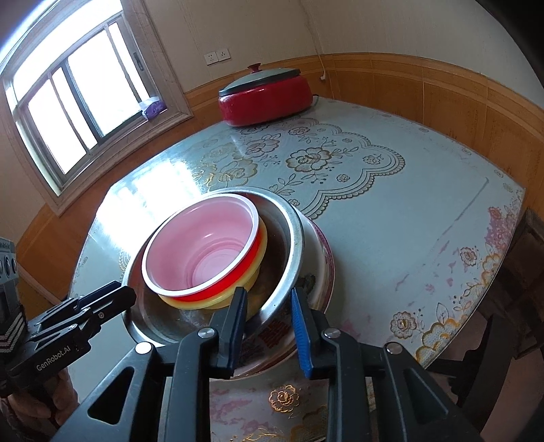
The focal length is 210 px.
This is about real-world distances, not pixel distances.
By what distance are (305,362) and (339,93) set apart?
73.38 inches

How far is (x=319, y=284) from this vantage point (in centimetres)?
14.6

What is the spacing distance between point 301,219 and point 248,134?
1.623 feet

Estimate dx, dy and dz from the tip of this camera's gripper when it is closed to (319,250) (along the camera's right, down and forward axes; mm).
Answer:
(38, -26, 27)

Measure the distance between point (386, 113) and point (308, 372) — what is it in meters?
0.65

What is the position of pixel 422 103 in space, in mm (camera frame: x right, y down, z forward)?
(889, -769, 764)

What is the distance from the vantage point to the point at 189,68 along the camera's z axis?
97.2 cm

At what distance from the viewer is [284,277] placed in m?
0.13

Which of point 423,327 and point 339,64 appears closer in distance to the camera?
point 423,327

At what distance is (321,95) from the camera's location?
4.649ft

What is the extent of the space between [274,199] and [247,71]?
4.865 feet

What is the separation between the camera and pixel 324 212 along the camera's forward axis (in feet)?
0.88

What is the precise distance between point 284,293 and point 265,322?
0.02m

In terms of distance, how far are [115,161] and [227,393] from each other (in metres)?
1.57

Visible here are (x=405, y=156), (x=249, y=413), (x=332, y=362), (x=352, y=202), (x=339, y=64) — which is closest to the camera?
(x=332, y=362)

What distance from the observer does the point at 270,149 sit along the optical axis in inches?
17.34

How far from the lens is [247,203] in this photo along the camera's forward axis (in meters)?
0.17

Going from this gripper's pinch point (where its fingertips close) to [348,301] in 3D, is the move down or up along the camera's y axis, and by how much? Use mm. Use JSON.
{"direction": "down", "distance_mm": 24}

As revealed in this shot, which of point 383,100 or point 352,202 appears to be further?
point 383,100

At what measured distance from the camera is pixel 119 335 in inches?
8.58

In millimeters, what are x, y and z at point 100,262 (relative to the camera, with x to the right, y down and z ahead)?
(-375, 56, 354)

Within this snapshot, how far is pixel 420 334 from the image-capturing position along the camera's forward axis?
0.14 metres

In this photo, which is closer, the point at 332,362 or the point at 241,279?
the point at 332,362

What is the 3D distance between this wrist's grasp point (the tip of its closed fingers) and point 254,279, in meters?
0.03

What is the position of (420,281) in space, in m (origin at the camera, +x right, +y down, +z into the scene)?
(0.154, 0.044, 0.166)

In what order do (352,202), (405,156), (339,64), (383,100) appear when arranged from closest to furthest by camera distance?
(352,202) → (405,156) → (383,100) → (339,64)

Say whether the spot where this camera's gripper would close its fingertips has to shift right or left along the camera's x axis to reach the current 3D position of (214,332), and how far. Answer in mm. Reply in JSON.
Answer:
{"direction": "left", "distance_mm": 23}
